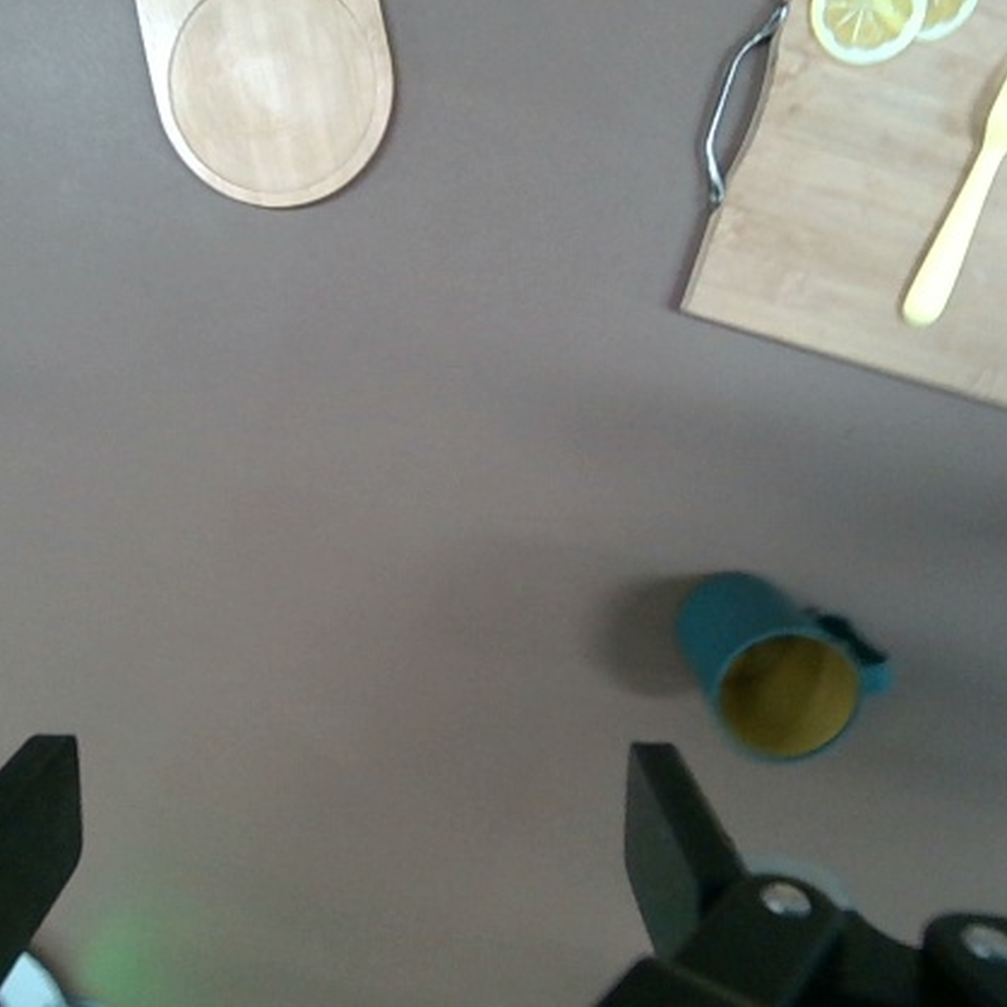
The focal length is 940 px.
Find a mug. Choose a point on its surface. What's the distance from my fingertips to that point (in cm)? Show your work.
Where the fingertips would meet: pixel (355, 792), depth ≈ 16.4 cm
Mug: pixel (787, 671), depth ≈ 57.4 cm
Ahead = object depth - fingertip depth = 57.4 - 16.4 = 41.0 cm
Right of the fingertips ≈ 24.2 cm
Down from the fingertips ≈ 8.1 cm
Straight-line distance = √(ahead² + right² + down²) = √(41.0² + 24.2² + 8.1²) = 48.3 cm
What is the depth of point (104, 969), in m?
0.673
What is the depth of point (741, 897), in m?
0.107
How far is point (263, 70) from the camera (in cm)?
52.8
